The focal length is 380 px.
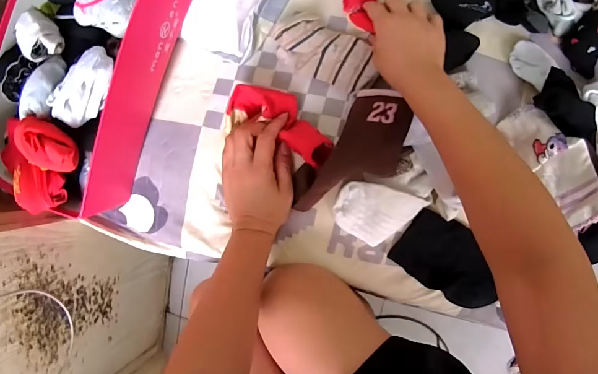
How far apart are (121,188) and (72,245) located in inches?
5.51

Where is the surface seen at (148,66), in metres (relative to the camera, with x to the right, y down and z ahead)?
(-0.173, -0.140, 0.398)

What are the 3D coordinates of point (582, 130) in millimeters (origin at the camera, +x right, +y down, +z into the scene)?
(339, -77, 365)

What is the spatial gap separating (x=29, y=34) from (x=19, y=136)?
0.374 feet

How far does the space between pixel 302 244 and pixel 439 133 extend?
21.8 cm

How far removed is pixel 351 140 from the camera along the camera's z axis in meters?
0.405

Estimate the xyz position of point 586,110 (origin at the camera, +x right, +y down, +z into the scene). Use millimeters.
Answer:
(336, -100, 351)

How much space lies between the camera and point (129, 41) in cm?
34.3

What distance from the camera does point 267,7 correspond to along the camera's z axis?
0.451 m

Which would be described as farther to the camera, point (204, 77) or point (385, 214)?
point (204, 77)

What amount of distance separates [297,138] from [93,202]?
24.5cm

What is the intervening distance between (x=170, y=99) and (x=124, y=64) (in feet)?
0.410

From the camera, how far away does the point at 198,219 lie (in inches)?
18.63

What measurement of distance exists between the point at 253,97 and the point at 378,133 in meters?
0.146

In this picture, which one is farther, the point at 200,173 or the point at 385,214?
the point at 200,173

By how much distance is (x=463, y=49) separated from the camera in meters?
0.405

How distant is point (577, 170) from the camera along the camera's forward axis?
1.220 ft

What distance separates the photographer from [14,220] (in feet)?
1.318

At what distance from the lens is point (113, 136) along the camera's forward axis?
385 millimetres

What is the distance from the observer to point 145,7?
341mm
